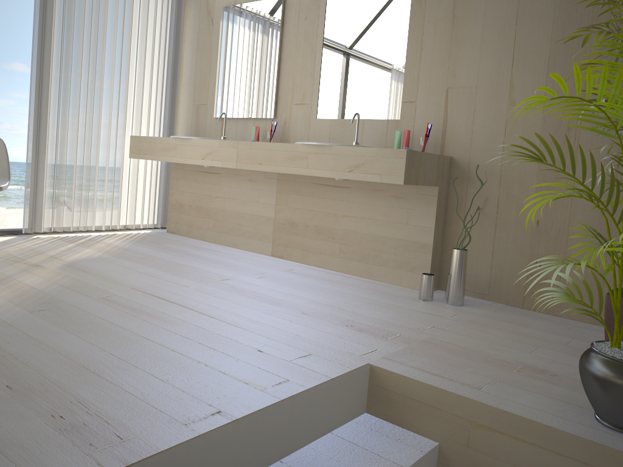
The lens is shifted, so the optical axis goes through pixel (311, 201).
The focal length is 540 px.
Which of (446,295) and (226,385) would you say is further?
(446,295)

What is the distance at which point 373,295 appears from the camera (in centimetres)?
284

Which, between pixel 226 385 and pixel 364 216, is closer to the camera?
pixel 226 385

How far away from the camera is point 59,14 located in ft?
12.2

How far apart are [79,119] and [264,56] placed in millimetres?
1435

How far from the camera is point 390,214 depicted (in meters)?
3.17

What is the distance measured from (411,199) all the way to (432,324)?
901 mm

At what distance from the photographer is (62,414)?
1.30 meters

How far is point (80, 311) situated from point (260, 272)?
1234 mm

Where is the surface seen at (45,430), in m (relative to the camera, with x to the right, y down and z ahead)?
(-0.60, 0.52, 1.22)

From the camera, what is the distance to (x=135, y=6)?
4.18 meters

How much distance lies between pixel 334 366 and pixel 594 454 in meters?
0.77

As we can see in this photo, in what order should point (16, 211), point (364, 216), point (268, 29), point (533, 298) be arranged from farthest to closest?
1. point (16, 211)
2. point (268, 29)
3. point (364, 216)
4. point (533, 298)

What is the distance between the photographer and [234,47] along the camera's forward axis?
13.7 feet

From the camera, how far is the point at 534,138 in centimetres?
280

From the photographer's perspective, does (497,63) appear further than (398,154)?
Yes

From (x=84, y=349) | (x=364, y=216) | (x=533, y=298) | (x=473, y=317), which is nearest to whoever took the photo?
(x=84, y=349)

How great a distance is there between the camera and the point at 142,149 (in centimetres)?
406

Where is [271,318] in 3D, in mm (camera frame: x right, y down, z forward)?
(-167, 492, 2263)

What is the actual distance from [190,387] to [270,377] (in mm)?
245

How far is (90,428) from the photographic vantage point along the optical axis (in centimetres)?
125

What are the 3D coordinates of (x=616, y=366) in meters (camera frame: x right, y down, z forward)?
(0.80, 0.44, 1.42)

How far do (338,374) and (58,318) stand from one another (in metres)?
1.09
